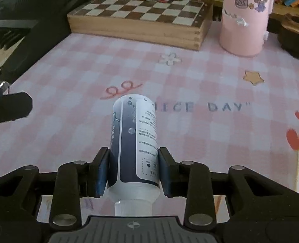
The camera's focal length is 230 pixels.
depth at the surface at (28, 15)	48 centimeters
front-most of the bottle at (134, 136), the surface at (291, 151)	the bottle at (134, 136)
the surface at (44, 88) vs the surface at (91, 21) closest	the surface at (44, 88)
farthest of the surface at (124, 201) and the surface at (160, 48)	the surface at (160, 48)
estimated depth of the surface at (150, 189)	11 centimeters
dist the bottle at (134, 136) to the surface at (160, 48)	30 centimeters
